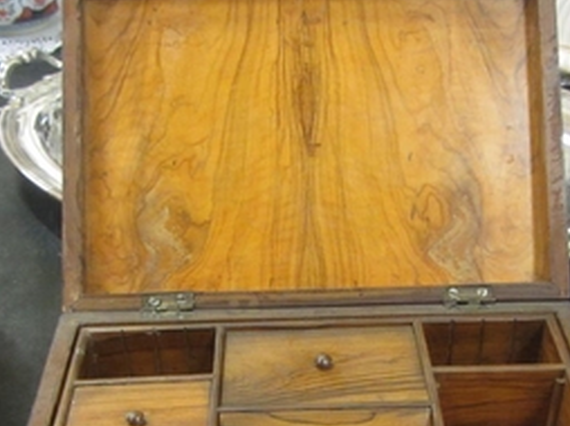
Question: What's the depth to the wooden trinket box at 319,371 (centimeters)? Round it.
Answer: 70 centimeters

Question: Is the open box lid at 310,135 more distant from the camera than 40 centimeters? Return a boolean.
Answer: true

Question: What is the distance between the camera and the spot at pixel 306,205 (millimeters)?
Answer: 737 millimeters

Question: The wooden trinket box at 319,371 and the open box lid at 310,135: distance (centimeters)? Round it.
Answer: 13 centimeters

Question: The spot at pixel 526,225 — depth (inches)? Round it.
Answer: 29 inches

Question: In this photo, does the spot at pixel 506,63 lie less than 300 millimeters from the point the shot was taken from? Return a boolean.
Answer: false

